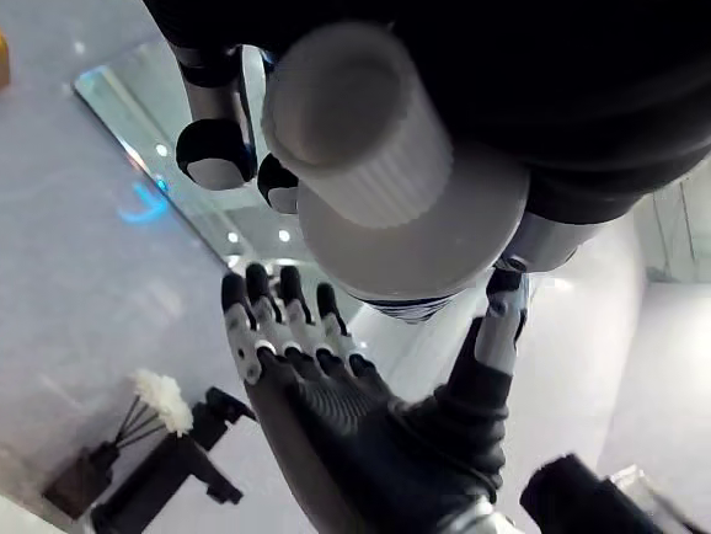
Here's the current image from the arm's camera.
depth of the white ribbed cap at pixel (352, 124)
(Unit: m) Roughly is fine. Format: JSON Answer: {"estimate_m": 0.06}
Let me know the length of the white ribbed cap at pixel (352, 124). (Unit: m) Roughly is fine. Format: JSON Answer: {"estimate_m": 0.04}
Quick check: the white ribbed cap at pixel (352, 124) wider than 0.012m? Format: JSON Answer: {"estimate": true}
